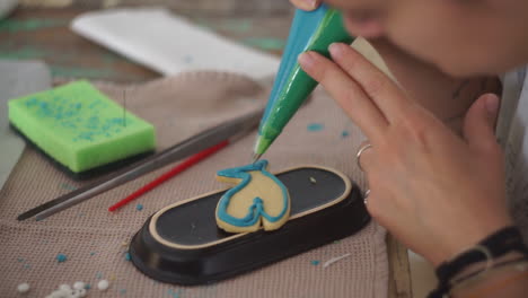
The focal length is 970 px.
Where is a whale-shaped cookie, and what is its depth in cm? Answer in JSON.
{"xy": [252, 200], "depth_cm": 54.8}
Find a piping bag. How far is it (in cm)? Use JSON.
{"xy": [292, 72], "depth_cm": 54.0}
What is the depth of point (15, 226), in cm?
55.6
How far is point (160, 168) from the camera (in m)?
0.618
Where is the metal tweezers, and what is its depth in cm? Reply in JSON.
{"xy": [148, 164], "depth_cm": 60.6}
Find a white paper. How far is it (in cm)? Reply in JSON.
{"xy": [170, 42], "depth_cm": 80.8}
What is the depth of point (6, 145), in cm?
63.4
